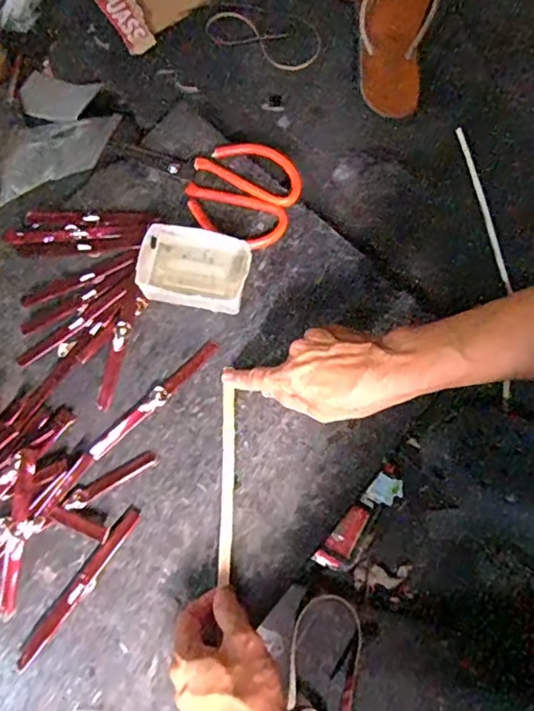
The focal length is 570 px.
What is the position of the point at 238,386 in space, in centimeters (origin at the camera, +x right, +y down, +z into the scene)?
(-2.6, 2.9, 54.3)

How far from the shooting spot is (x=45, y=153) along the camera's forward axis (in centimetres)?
60.8

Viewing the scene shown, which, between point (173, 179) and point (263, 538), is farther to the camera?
point (173, 179)

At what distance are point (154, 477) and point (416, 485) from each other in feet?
0.823

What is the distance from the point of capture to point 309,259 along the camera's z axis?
581 mm

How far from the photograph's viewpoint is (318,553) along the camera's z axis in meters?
0.547

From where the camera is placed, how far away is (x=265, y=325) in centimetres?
57.2

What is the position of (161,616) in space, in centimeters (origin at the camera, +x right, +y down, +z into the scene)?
(-9.2, 22.6, 51.3)

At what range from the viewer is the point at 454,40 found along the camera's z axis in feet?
2.137

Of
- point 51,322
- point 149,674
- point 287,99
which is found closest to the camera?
point 149,674

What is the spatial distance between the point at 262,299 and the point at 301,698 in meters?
0.359

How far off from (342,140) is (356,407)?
0.346m

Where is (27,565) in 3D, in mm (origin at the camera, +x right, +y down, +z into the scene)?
(-213, 186, 522)

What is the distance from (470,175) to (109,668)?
24.09 inches

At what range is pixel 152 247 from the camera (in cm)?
53.4

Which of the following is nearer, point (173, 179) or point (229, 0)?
point (173, 179)

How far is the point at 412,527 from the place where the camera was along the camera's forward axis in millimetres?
558

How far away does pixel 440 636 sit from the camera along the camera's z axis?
1.732ft

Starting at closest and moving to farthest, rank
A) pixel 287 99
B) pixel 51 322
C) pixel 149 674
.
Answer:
pixel 149 674 → pixel 51 322 → pixel 287 99

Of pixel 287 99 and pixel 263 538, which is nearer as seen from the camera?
pixel 263 538

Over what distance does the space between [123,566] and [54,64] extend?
574mm

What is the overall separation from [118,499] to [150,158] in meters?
0.343

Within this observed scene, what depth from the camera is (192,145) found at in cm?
61.0
